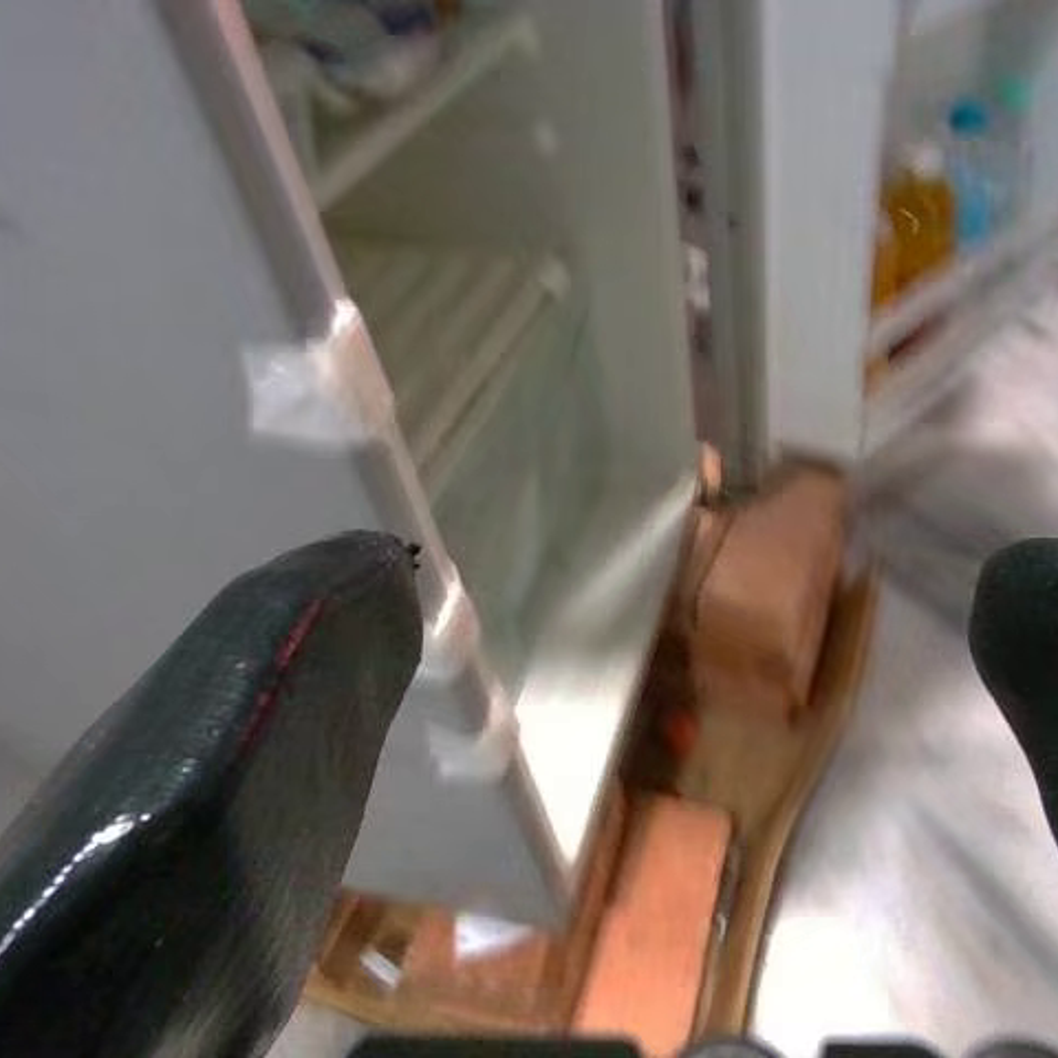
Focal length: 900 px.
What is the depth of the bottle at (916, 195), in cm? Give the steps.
Actual size ≈ 10.2 cm
Opposite edges: (908, 148), (930, 269)
Apparent size = √((930 − 908)² + (269 − 148)²) = 123 px
Depth = focal length × actual size ÷ apparent size = 900 × 10.2 ÷ 123 = 74.6 cm
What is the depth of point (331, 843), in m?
0.078
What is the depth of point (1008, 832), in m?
0.834
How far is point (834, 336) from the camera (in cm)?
70.7
